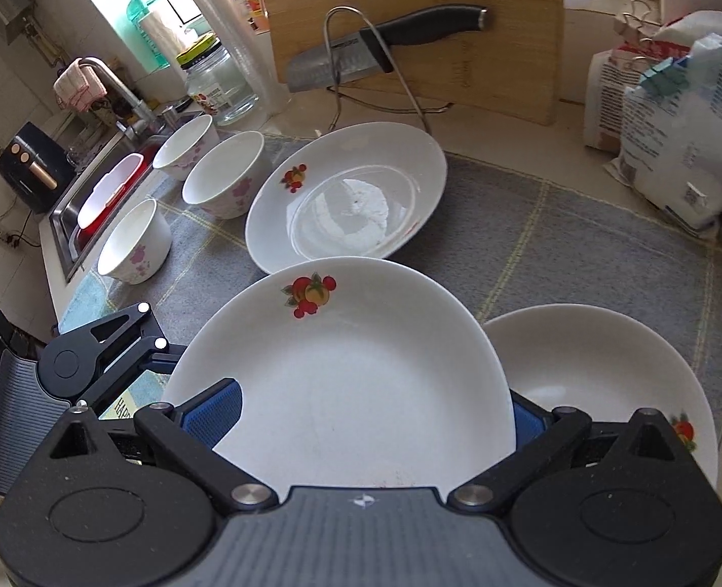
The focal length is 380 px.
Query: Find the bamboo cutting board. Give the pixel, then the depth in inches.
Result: [457, 66], 10.0 inches
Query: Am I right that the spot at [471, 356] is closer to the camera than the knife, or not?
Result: yes
